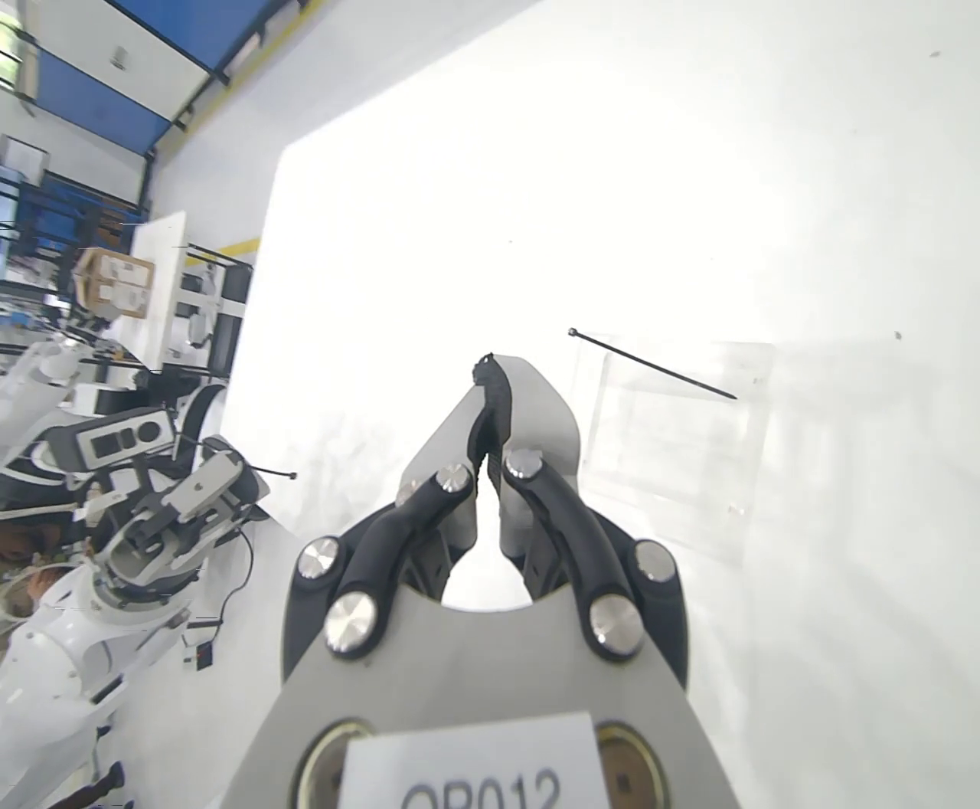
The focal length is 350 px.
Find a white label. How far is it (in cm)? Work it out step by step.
Location: (542, 762)
Edges: (345, 760), (599, 760)
Size in pixels = 599 - 345 = 254 px
Actual size: about 3.2 cm
Distance from the camera = focal length * actual size / size in pixels = 350 * 3.2 / 254 = 4.4 cm
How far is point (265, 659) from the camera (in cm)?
178.6
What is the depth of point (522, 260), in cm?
28.9
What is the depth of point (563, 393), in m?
0.254
